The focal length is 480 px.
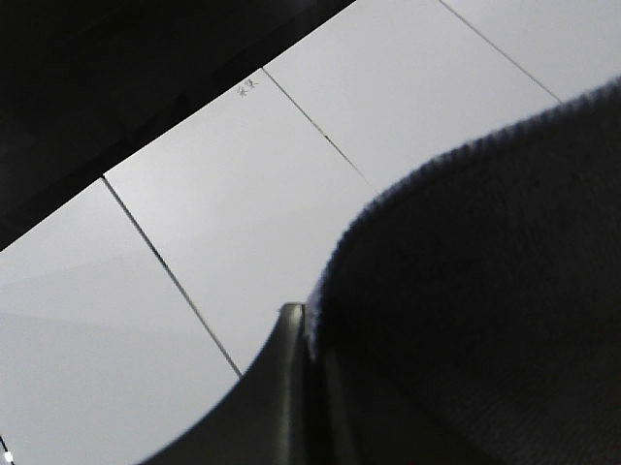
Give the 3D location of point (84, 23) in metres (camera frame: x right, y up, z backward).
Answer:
(-1.193, 1.002, -2.577)

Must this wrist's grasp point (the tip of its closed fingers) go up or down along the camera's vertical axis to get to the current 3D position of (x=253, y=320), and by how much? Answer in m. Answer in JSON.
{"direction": "down", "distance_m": 0.162}

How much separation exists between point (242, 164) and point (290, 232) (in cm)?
17.8

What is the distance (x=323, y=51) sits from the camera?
104.8 centimetres

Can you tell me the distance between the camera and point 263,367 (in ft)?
0.28

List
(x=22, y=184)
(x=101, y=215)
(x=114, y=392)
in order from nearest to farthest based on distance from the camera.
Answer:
(x=114, y=392) < (x=101, y=215) < (x=22, y=184)

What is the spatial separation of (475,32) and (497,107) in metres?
0.19

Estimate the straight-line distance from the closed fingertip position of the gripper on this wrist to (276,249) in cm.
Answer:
77.7

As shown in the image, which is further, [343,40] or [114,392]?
[343,40]

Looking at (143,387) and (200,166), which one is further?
(200,166)

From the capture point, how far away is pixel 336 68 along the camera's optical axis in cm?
103.0

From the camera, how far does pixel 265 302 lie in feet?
2.83

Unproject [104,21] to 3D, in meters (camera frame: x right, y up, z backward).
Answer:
(-1.112, 1.034, -2.631)

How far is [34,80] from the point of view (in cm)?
246.9

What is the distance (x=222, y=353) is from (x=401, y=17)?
797mm

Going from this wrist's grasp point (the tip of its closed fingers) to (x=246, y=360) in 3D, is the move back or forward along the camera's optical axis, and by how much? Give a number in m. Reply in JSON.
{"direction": "forward", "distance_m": 0.710}

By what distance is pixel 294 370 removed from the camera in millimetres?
85

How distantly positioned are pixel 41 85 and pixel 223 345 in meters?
2.23

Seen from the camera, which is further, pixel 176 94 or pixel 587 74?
pixel 176 94

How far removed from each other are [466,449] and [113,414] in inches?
34.57

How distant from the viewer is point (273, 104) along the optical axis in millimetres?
1009

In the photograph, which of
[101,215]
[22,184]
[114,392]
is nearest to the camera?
[114,392]

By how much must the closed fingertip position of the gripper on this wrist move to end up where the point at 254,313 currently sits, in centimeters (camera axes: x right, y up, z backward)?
(-9.6, -15.1, -73.6)

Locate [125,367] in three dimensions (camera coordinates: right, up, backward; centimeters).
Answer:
(-31.6, -27.0, -83.4)

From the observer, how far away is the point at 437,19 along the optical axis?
3.475 feet

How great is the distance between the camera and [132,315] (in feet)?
2.84

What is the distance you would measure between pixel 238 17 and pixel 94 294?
8.334ft
